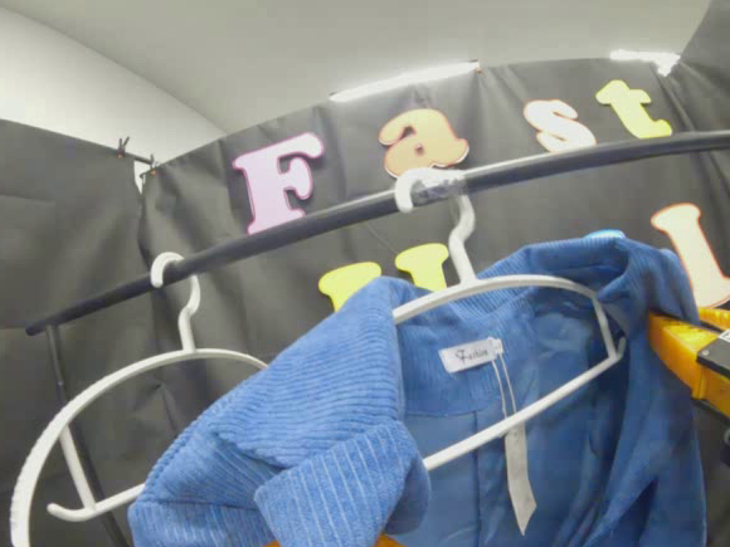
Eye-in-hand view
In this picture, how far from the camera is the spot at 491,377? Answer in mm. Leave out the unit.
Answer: 260
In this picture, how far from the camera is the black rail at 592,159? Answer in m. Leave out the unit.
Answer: 0.245
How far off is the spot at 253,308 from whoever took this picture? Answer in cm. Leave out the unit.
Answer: 101.6
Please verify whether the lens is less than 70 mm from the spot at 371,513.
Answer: no
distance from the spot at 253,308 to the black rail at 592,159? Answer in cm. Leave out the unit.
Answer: 91.6
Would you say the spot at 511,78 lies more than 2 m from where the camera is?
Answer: no
